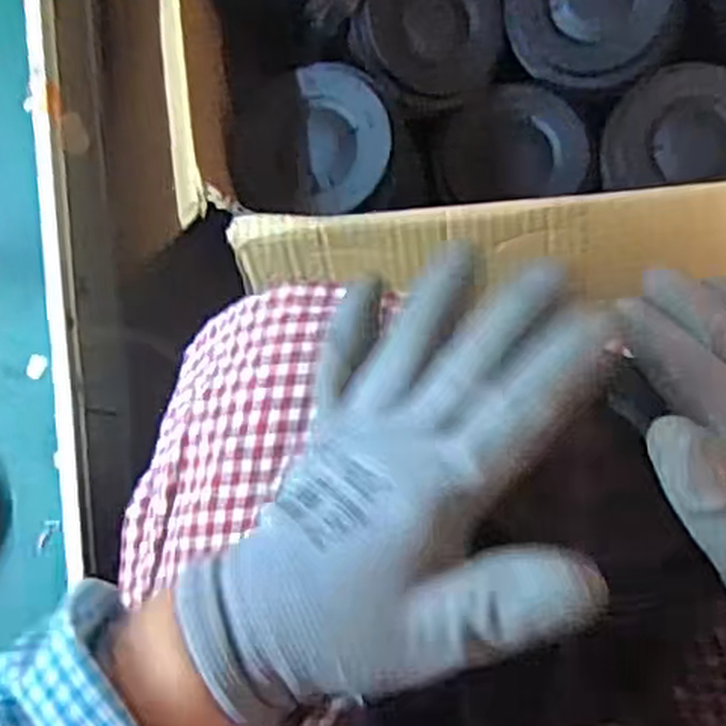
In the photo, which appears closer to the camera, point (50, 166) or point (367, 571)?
point (367, 571)

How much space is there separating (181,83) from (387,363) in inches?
13.74

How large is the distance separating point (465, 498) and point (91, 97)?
55.7cm

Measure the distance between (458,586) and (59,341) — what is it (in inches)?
14.06

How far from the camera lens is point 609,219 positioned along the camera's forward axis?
534mm

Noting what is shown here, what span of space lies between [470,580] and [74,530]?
33.5 centimetres

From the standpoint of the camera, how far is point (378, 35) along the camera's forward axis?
65.0 centimetres

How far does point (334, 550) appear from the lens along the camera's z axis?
0.900 ft

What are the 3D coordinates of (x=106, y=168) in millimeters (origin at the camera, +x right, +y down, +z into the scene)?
(-203, -153, 707)

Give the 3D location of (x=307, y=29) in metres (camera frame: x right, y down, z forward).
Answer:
(-0.040, -0.240, 0.649)

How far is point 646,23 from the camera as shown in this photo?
0.648 meters

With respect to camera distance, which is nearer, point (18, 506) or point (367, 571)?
point (367, 571)

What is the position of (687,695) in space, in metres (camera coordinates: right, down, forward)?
(0.140, 0.143, 0.376)

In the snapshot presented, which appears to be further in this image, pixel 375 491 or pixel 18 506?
pixel 18 506

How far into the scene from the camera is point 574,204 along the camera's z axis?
0.535 metres

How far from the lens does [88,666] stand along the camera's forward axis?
0.262m

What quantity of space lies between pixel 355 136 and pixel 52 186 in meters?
0.205

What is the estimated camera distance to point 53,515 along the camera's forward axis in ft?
1.730

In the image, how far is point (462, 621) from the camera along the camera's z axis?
0.830ft

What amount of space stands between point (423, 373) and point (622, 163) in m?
0.421

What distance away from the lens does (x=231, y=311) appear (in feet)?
1.487
